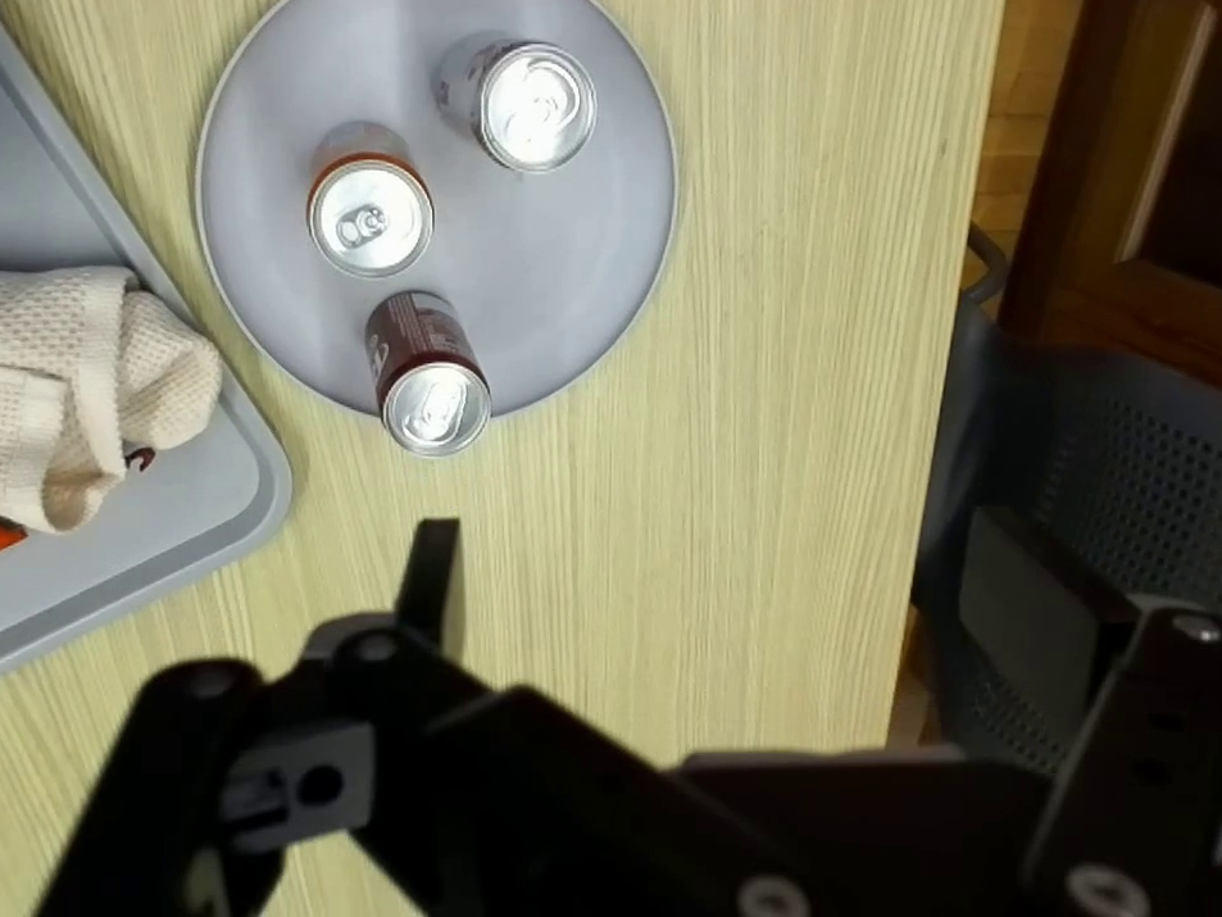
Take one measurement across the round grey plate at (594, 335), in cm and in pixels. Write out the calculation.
Real size ≈ 26.7 cm
Opposite edges: (198, 225), (673, 225)
Apparent size = 673 − 198 = 475 px
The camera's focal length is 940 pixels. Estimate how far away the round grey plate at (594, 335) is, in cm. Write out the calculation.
Distance from the camera = focal length × real size ÷ apparent size = 940 × 26.7 ÷ 475 = 52.8 cm
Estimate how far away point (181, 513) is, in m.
0.57
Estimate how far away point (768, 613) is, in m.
0.74
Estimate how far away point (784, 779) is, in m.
0.09
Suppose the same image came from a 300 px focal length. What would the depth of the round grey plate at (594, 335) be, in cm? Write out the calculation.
Distance from the camera = focal length × real size ÷ apparent size = 300 × 26.7 ÷ 475 = 16.9 cm
